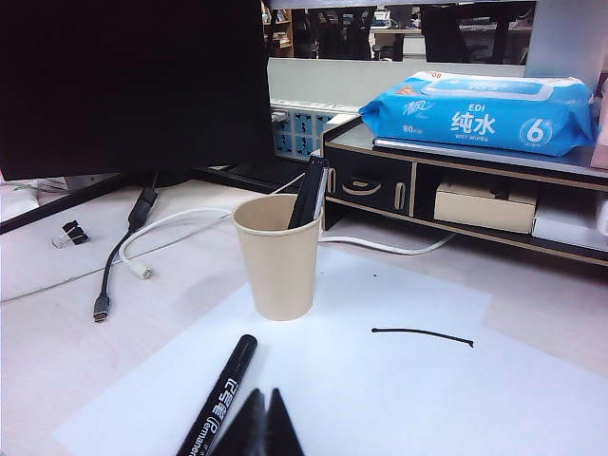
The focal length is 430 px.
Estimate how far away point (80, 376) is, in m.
0.327
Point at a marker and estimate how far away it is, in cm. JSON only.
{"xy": [203, 431], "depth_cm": 26.4}
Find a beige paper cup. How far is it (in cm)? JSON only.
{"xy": [279, 256], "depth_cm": 33.8}
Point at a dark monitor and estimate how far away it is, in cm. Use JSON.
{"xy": [117, 85], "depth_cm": 53.5}
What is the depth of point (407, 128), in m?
0.425
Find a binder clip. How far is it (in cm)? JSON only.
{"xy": [74, 233], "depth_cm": 50.6}
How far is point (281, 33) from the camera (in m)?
4.941
